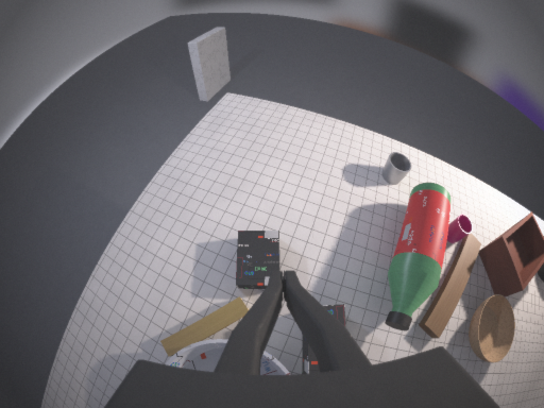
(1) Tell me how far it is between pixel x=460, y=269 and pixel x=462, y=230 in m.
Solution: 0.06
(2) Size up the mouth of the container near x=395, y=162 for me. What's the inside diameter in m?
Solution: 0.04
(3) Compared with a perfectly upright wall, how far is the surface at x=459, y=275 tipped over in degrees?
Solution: 89
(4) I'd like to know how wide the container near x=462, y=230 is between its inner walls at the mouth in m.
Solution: 0.03
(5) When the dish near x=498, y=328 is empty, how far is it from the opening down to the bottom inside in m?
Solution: 0.03
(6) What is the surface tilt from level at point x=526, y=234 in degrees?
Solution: 90
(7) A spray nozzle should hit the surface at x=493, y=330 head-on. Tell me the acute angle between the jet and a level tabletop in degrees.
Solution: 88
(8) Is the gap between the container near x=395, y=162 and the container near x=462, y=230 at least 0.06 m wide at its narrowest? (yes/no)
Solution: yes
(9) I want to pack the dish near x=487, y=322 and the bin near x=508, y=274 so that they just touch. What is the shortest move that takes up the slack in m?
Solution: 0.01
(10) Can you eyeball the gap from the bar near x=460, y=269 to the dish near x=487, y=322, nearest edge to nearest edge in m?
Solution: 0.04
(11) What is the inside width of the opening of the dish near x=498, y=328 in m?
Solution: 0.10
